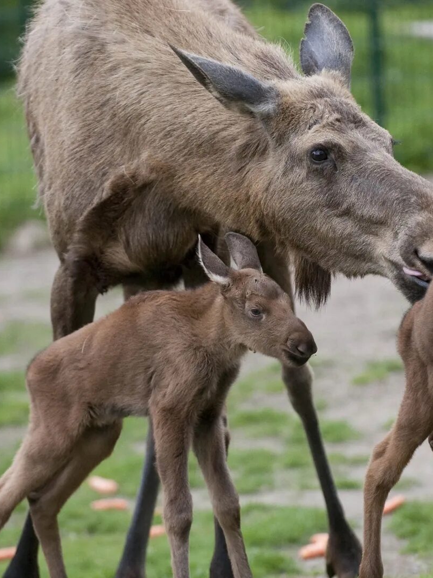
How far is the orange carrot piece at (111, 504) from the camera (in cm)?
1796.9
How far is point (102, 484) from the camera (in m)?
18.734
